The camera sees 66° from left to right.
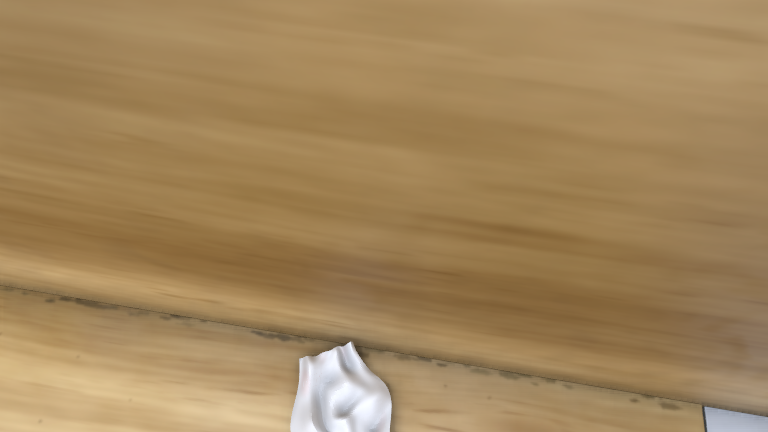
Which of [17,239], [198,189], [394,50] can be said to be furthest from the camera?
[17,239]

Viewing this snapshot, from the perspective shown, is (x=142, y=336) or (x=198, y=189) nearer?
(x=198, y=189)

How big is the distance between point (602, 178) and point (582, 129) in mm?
26

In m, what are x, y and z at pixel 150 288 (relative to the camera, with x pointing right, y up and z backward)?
(-0.139, -0.043, -0.356)

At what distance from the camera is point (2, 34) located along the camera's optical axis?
0.194 meters

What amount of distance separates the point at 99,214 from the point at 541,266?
0.209 m

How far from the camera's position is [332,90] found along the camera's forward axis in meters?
0.190

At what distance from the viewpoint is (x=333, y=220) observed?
256 mm

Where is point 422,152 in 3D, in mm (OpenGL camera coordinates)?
(13, 22, -209)

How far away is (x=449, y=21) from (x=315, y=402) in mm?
259

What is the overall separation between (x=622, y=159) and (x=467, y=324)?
0.504ft

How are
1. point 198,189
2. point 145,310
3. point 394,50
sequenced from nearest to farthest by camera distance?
point 394,50 < point 198,189 < point 145,310

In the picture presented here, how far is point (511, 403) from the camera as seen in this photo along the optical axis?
1.182ft

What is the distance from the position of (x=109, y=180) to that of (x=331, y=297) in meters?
0.126

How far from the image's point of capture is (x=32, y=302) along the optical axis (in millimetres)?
387

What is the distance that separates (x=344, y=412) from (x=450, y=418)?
63mm

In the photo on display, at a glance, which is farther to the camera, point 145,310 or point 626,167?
point 145,310

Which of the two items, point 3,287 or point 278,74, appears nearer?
point 278,74

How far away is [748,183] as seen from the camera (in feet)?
0.638

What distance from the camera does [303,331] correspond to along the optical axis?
373 mm

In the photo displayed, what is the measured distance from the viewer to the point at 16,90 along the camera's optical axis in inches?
8.55

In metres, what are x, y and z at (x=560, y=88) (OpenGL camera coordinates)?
(0.051, 0.037, -0.174)

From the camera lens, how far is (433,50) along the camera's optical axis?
17.0 centimetres
